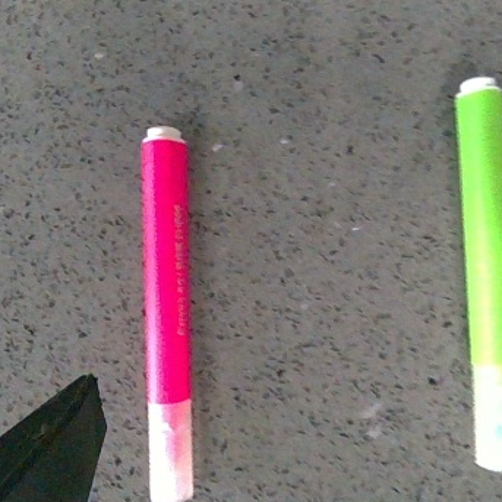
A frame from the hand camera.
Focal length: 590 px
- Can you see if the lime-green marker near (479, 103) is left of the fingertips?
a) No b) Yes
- a) No
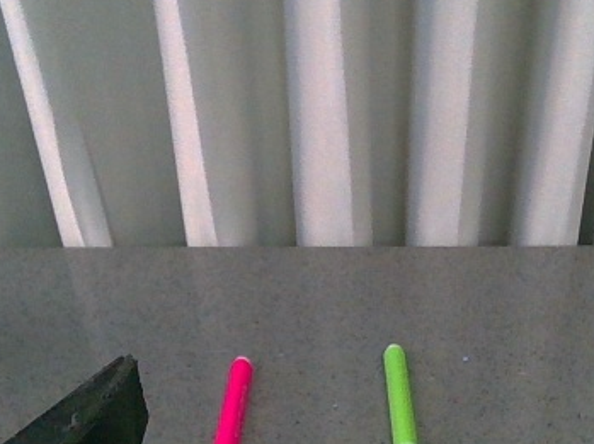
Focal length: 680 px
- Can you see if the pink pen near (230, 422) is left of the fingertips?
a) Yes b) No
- a) Yes
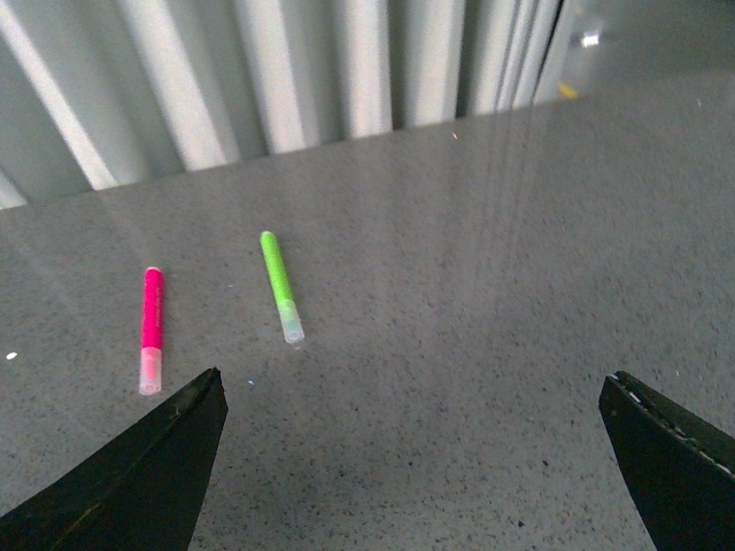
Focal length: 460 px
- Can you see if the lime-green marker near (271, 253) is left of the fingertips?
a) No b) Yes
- b) Yes
